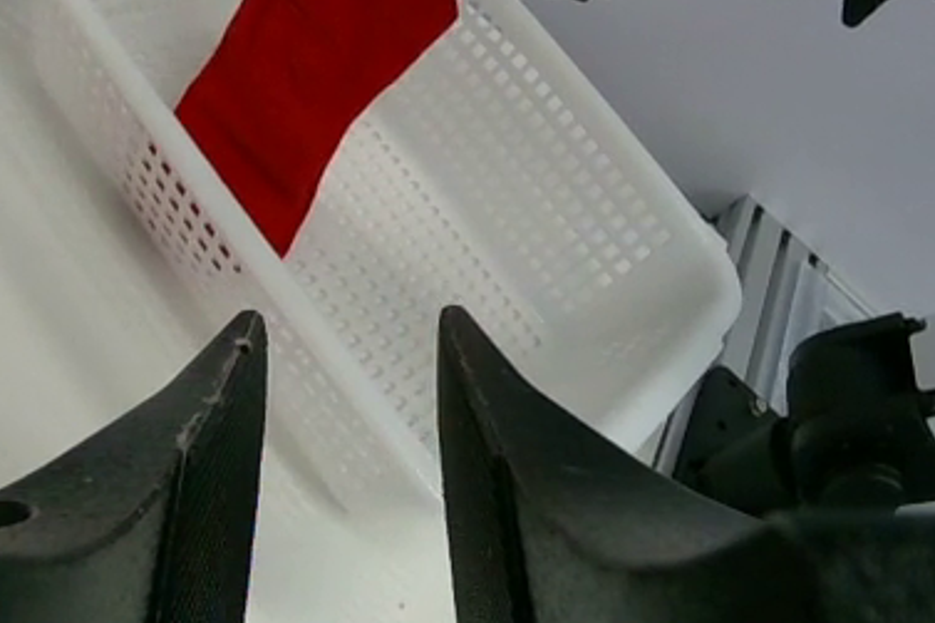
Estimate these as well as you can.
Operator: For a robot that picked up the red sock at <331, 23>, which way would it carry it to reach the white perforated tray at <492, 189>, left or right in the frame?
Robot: right
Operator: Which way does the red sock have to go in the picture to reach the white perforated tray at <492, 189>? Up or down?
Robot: down
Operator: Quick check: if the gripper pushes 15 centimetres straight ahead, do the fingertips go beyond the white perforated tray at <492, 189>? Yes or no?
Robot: No.
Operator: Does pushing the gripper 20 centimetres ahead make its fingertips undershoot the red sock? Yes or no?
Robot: Yes.
